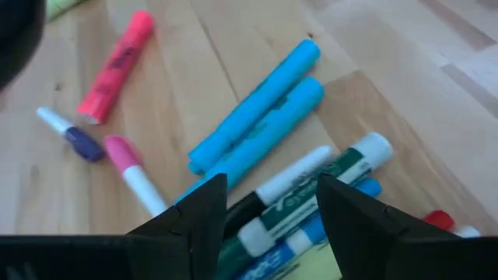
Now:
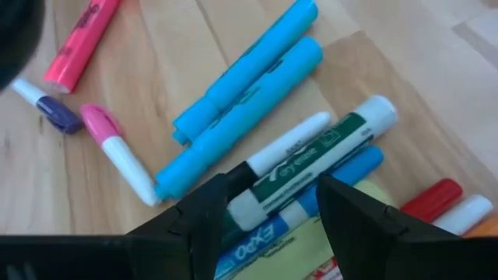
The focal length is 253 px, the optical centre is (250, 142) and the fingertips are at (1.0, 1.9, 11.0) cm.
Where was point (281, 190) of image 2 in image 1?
[287, 219]
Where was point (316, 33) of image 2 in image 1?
[318, 71]
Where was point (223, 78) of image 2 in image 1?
[234, 115]
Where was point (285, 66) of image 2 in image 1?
[290, 103]
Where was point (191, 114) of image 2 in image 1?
[205, 147]
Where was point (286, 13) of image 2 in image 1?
[291, 55]
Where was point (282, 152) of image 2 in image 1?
[288, 183]
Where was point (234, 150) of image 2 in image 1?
[244, 181]
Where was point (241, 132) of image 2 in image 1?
[251, 163]
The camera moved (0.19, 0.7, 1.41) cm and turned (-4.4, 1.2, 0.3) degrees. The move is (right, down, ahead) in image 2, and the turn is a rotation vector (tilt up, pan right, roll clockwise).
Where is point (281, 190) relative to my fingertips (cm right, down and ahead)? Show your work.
In image 1: (287, 219)
Lens distortion: small
Without the rotation = (287, 219) rotated by (4.4, -1.2, -0.3) degrees = (281, 198)
Parallax in y = 198 - 190 = 8 px, too small to triangulate
Depth: about 11.7 cm
Right of the camera = (x - centre x) * depth / focal length = (281 - 250) * 11.7 / 253 = 1.4 cm
Down from the camera = (y - centre y) * depth / focal length = (190 - 142) * 11.7 / 253 = 2.2 cm
From the fingertips = (right, down, depth) - fingertips = (1.4, 2.2, 11.7) - (1.0, 1.9, 11.0) = (0.4, 0.3, 0.7) cm
If I closed now, would that point be between the fingertips? maybe
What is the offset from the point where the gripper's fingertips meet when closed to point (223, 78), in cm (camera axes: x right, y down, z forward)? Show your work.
In image 1: (234, 115)
Lens distortion: small
Without the rotation = (234, 115) rotated by (4.4, -1.2, -0.3) degrees = (228, 95)
Parallax in y = 95 - 78 = 17 px
Pixels from centre = 95 - 142 = -47 px
Depth = (focal length * move down - pixels from centre * move ahead) / parallax = (253 * 0.7 - (-47) * 1.41) / 17 = (177.1 - (-66.27)) / 17 = 243.37 / 17 = 14.3 cm
Right of the camera = (x - centre x) * depth / focal length = (223 - 250) * 14.3 / 253 = -1.5 cm
Down from the camera = (y - centre y) * depth / focal length = (78 - 142) * 14.3 / 253 = -3.6 cm
From the fingertips = (right, down, depth) - fingertips = (-1.5, -3.6, 14.3) - (1.0, 1.9, 11.0) = (-2.5, -5.5, 3.3) cm
If I closed now, would that point be between the fingertips? no
